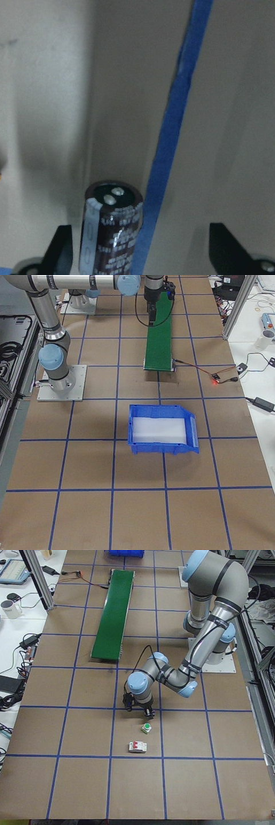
Measured sideways from the fingers, the position of the capacitor seen at (110, 229) is 16 mm to the left.
The up/down offset of the capacitor seen at (110, 229) from the tool axis, in the tool frame, is 16 mm up.
